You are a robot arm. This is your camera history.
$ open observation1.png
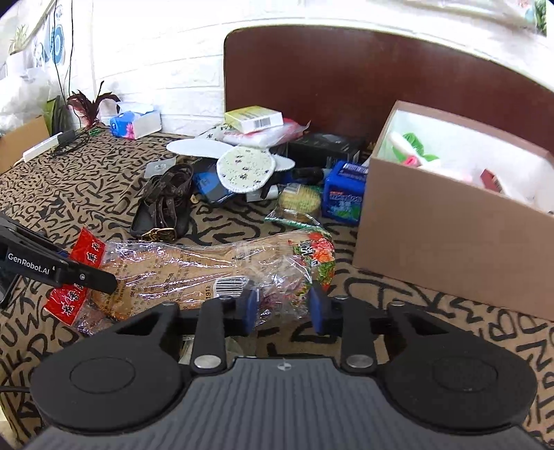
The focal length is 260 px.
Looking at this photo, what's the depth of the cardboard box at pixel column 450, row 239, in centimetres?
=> It's 17.6cm away.
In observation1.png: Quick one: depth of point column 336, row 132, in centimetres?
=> The camera is 43.0cm from point column 336, row 132.
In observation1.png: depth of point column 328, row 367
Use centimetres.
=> It's 5.5cm away.
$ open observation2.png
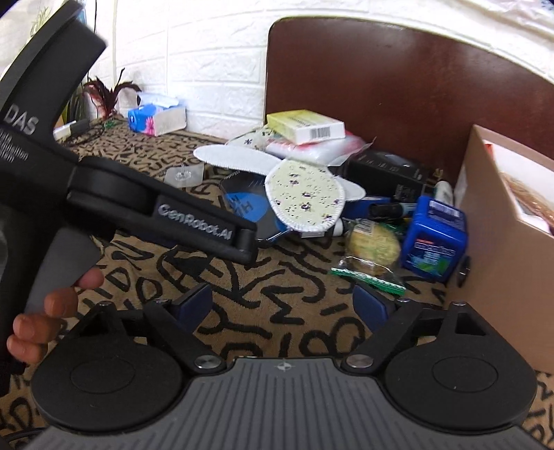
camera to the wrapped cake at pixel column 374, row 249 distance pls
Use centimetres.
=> Approximately 20.6cm.
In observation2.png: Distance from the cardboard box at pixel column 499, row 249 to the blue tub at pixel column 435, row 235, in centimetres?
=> Estimated: 7.8cm.
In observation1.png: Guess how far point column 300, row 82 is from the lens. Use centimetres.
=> 40.7cm from the camera.
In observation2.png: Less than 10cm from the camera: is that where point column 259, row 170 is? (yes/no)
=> No
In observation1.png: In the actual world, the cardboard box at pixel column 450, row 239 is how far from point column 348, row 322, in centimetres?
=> roughly 15.0cm
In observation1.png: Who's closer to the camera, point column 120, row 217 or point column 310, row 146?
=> Point column 120, row 217, I think.
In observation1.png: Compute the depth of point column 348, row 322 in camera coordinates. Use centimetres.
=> Roughly 7.8cm from the viewpoint.
